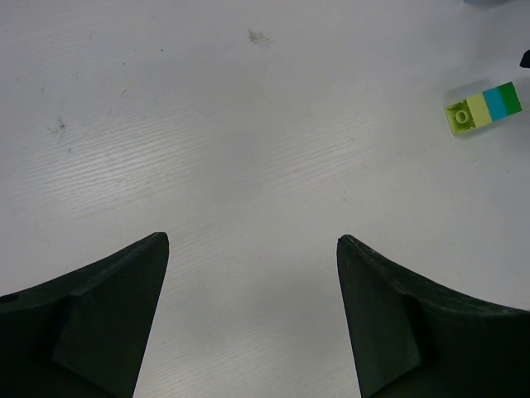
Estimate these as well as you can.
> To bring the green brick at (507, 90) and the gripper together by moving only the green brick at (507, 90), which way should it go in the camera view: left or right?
left
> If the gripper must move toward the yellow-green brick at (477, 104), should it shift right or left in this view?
right
